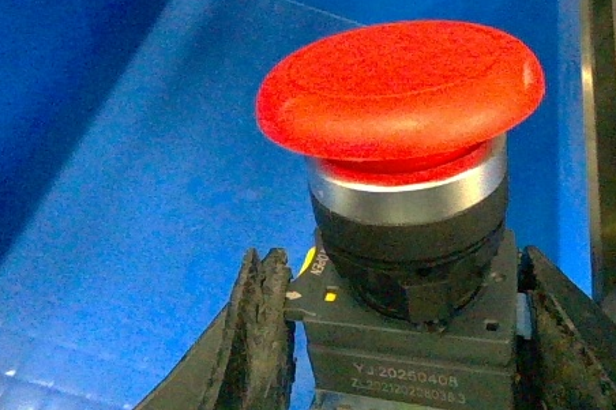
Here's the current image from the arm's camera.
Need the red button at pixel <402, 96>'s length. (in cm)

3.7 centimetres

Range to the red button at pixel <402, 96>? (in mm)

67 millimetres

